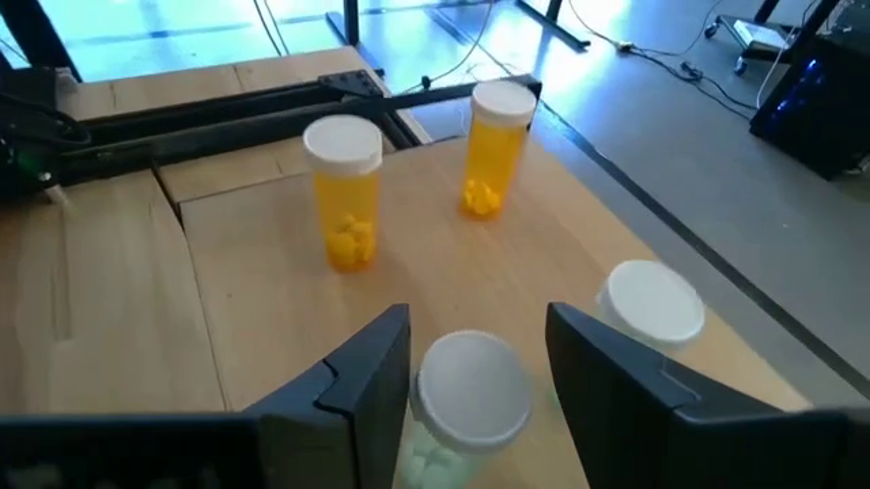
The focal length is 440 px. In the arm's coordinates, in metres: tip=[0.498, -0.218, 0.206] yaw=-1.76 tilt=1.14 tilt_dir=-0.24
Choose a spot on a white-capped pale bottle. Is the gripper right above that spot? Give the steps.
White-capped pale bottle: pixel (468, 391)
Spot straight below the gripper: (457, 420)
Gap right in the image ≈ -0.006 m, after correcting for the viewing angle (in raw pixels, the point is right of the landing spot)
Gap up in the image ≈ -0.022 m, after correcting for the viewing angle (in raw pixels, the point is above the landing spot)
Image right, in the arm's axes = (cos(yaw), sin(yaw)) = (cos(-1.76), sin(-1.76)) = (-0.188, -0.982)
Image up, in the arm's axes = (-sin(yaw), cos(yaw)) = (0.982, -0.188)
Move = gap right × image right + gap up × image up = -0.006 × (-0.188, -0.982) + (-0.022) × (0.982, -0.188) = (-0.020, 0.010) m
Target = tip + move = (0.498, -0.218) + (-0.020, 0.010) = (0.478, -0.208) m
Length of the move = √((-0.020)² + 0.010²) = 0.022 m
Lined up (within 0.02 m)? 0.022 ≥ 0.02, so no
